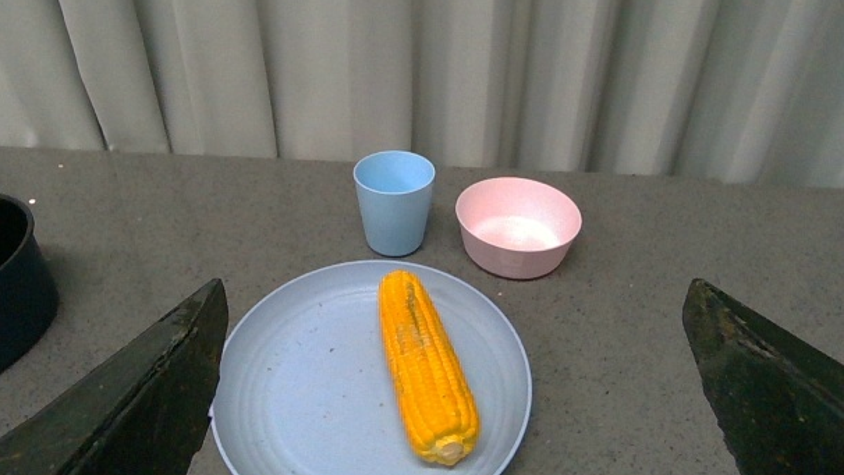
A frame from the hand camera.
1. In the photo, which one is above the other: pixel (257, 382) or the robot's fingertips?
the robot's fingertips
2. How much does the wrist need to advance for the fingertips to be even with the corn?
15.0 centimeters
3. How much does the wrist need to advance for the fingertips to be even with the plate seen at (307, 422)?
17.1 centimeters
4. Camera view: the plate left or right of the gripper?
left
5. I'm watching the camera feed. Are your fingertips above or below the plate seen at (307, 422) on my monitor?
above
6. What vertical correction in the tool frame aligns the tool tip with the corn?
down by 23.2 centimeters
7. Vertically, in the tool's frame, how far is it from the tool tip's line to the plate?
down by 28.0 centimeters
